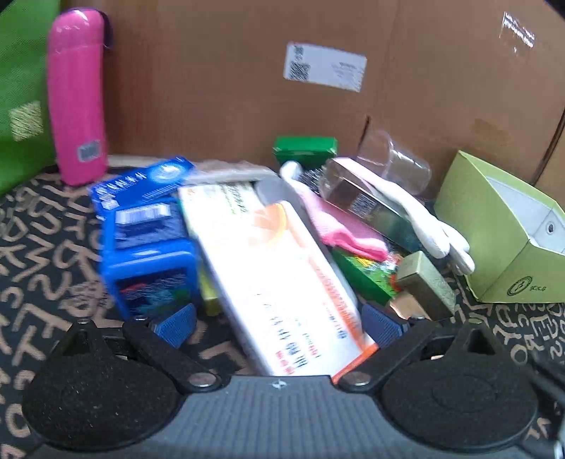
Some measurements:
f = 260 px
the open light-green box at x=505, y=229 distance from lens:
17.7 centimetres.
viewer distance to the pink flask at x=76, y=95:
17.4 centimetres.
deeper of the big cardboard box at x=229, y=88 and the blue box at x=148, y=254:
The big cardboard box.
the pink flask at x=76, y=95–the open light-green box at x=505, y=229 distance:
43.5 centimetres.
